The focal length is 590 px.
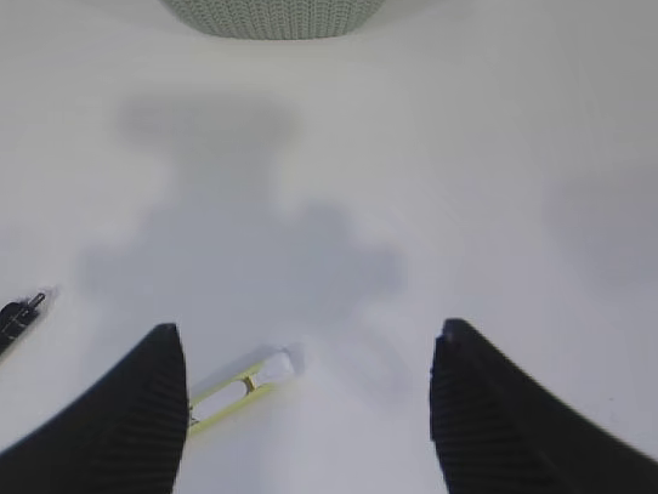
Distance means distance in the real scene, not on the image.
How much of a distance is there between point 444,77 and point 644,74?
11.1 cm

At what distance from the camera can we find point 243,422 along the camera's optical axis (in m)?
0.298

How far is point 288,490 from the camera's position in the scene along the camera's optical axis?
29.2 centimetres

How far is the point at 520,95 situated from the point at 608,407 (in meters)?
0.170

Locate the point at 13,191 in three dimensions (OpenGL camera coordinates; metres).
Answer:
(-0.174, 0.031, -0.325)

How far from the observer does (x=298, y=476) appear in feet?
0.962

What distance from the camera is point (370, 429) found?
29.8 centimetres

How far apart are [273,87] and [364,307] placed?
136 mm

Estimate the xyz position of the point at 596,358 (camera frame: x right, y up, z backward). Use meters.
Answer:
(0.132, -0.055, -0.306)

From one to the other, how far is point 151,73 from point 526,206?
22.5 cm

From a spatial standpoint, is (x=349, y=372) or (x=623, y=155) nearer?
(x=349, y=372)

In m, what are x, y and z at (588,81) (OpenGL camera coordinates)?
(0.146, 0.094, -0.339)

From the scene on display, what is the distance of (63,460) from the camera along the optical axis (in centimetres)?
7.3

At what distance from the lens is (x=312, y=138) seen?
0.332 metres

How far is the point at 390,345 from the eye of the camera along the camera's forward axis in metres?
0.307

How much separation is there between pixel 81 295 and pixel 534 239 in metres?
0.240

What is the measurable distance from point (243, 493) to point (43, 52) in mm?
270

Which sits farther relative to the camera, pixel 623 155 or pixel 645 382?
pixel 623 155

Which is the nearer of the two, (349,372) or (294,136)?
(349,372)

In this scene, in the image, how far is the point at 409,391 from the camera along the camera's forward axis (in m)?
0.302

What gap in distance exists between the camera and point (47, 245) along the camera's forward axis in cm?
31.8
